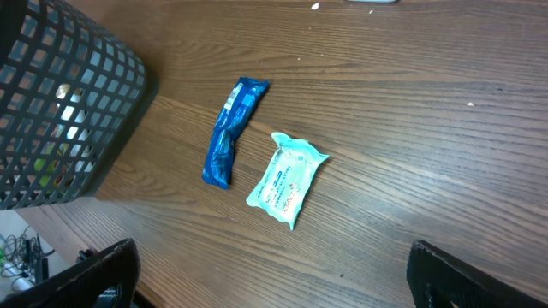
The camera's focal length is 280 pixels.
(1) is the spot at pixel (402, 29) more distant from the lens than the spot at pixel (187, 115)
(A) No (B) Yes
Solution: (A) No
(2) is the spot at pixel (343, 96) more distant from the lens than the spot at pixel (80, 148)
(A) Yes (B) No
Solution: (B) No
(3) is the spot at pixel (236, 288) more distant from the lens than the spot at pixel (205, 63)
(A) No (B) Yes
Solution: (A) No
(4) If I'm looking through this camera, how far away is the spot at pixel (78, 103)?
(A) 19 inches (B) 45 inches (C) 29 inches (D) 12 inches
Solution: (A) 19 inches
